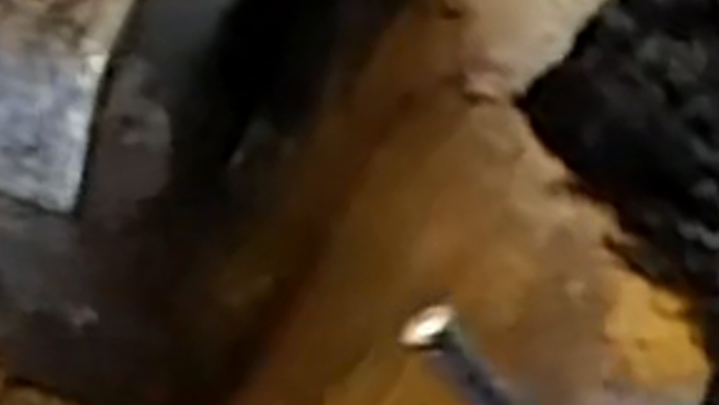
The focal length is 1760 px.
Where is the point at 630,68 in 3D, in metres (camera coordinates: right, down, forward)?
(0.144, -0.071, 0.926)

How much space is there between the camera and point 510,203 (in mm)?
940

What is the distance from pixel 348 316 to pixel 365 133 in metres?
0.114

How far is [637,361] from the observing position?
2.819ft

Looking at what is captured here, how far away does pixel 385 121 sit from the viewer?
37.73 inches

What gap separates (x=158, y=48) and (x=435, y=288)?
26.8 centimetres

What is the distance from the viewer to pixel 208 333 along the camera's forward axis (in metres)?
0.862

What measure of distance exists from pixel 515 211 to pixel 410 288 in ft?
0.247

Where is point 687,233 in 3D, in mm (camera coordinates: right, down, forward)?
(166, 16, 887)

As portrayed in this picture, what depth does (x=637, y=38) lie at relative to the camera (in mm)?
933

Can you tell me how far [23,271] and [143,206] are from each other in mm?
85

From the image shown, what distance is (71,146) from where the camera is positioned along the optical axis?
700 millimetres

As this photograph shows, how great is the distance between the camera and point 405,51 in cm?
97.8

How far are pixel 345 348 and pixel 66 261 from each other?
178 mm

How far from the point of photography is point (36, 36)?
0.703 m

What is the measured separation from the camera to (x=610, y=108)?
91.8 cm

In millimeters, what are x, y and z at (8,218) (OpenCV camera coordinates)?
(-147, 7, 744)

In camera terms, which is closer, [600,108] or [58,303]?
[58,303]

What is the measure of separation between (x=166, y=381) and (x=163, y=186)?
14.7 cm
